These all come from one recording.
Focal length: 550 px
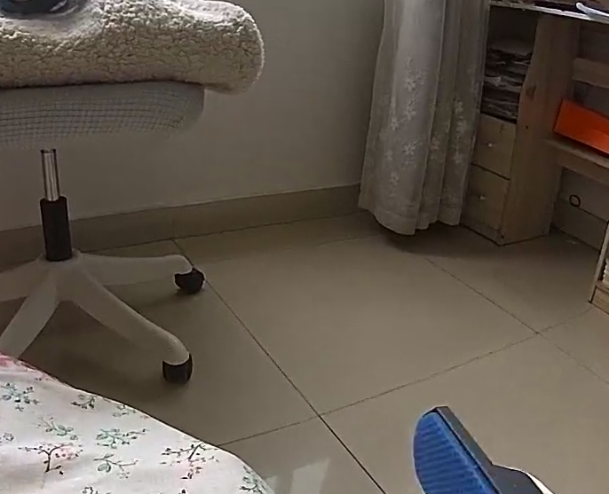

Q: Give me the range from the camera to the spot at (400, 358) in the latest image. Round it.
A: approximately 104 cm
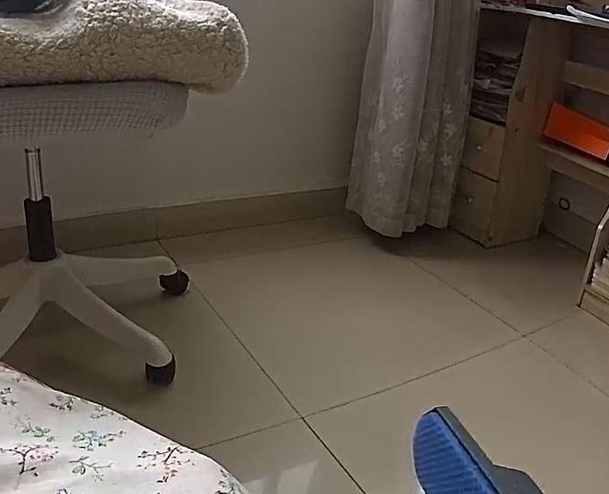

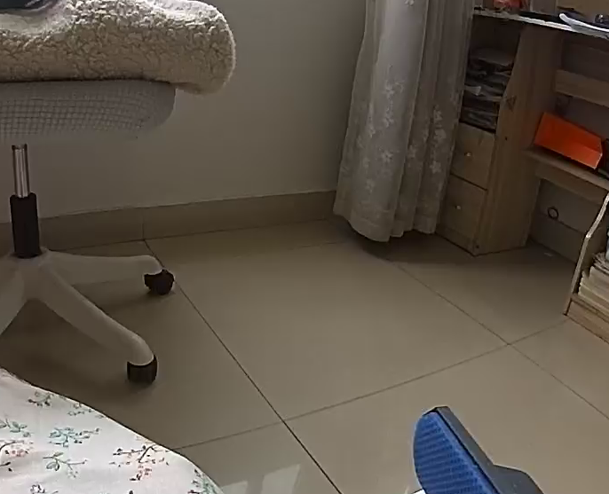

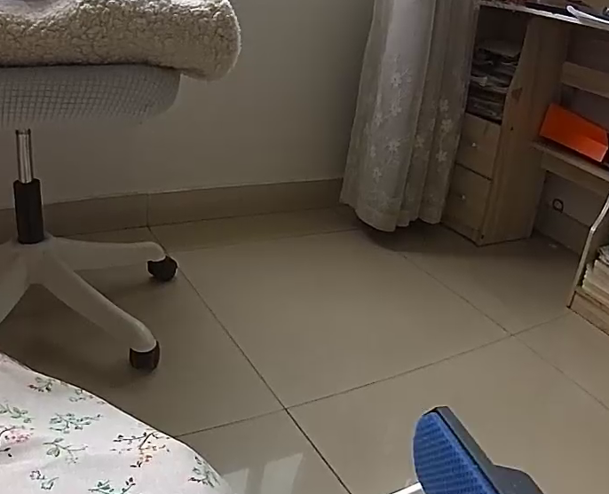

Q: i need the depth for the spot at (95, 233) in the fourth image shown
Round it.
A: approximately 134 cm
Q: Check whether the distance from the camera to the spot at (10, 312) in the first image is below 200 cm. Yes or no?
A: yes
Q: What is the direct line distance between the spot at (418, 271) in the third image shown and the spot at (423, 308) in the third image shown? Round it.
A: approximately 19 cm
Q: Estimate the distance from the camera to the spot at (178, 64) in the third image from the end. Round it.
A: approximately 65 cm
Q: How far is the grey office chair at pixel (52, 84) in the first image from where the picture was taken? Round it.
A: approximately 61 cm
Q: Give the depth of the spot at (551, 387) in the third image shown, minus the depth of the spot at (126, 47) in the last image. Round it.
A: 42 cm
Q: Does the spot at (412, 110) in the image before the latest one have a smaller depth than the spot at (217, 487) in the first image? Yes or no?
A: no
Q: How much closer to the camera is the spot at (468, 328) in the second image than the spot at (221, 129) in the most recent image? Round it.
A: 26 cm
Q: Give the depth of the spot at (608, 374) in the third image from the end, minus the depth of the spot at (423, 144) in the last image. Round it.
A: -40 cm
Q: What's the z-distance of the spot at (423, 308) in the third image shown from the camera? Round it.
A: approximately 128 cm
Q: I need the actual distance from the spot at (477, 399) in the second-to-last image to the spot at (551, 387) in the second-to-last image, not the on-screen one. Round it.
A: approximately 20 cm
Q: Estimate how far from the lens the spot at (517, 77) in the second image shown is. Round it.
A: approximately 142 cm
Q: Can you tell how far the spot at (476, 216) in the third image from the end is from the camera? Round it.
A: approximately 161 cm
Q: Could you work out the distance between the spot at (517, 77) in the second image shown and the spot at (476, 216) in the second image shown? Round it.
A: approximately 43 cm
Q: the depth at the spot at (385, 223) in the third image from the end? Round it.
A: approximately 148 cm
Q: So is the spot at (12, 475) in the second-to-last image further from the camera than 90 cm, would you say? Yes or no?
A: no
